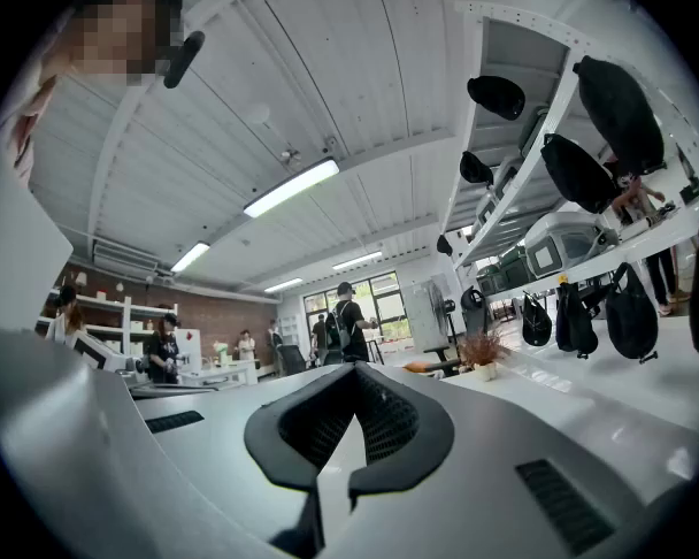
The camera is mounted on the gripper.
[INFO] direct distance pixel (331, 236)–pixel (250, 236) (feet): 5
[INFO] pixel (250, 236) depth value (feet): 9
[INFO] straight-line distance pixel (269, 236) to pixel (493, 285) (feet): 11
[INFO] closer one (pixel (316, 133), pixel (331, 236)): pixel (316, 133)
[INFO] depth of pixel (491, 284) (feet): 4
